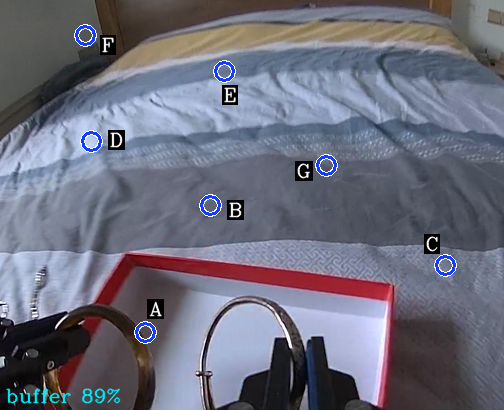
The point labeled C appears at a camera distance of 21.7 centimeters.
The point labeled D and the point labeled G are 50.1 centimeters apart.
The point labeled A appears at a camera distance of 22.7 centimeters.
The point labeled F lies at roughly 164.1 centimeters from the camera.
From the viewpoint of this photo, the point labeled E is 84.0 centimeters away.
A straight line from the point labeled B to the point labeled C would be 23.3 centimeters long.
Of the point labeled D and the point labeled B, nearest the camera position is the point labeled B.
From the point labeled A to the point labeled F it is 209.9 centimeters.
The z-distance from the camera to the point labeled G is 36.1 centimeters.
